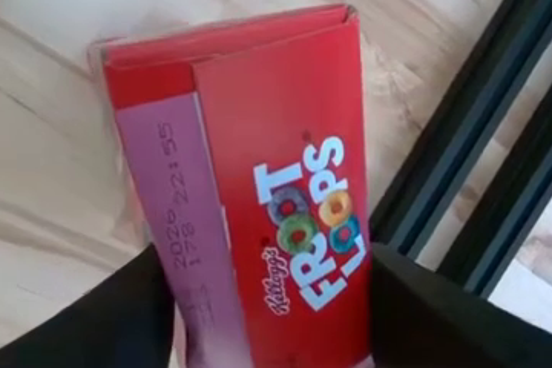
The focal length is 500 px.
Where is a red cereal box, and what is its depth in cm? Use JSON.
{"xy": [250, 201], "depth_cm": 8.1}
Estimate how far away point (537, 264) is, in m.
0.279
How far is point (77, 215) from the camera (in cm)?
19.7
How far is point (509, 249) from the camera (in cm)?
24.6
